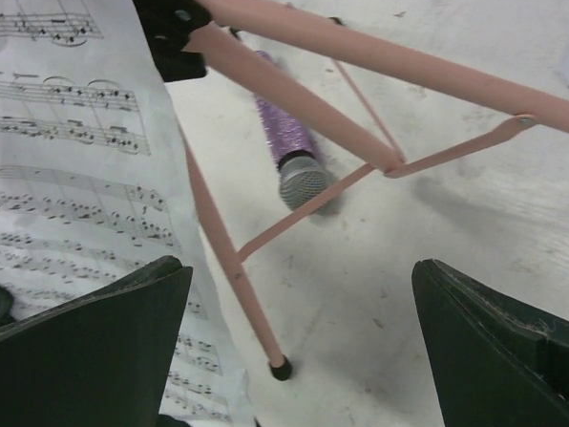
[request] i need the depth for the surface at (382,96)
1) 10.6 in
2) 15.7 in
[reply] 2
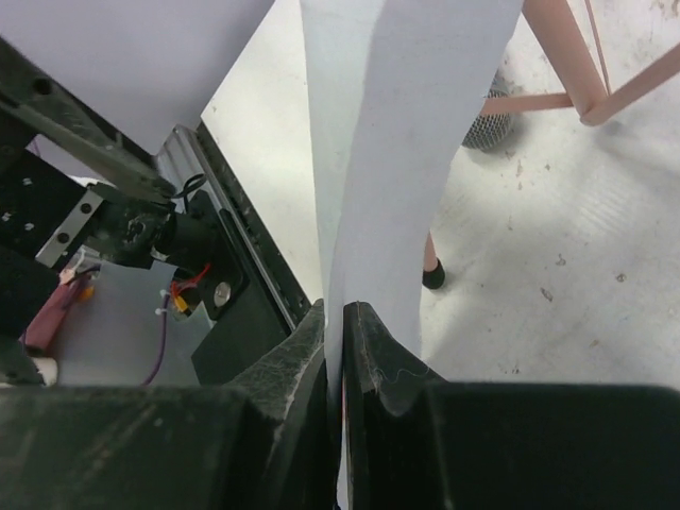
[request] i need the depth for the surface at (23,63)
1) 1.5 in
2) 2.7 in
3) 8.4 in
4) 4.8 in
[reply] 3
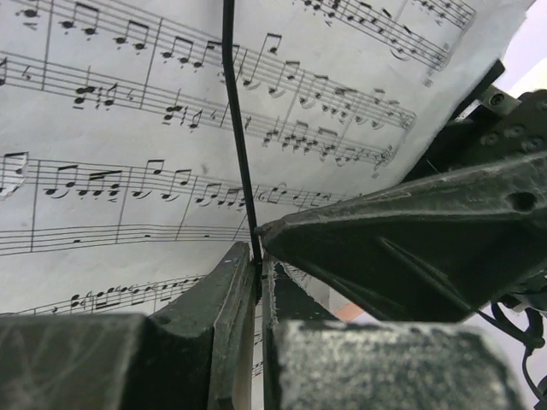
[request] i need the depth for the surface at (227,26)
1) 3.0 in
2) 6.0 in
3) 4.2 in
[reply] 3
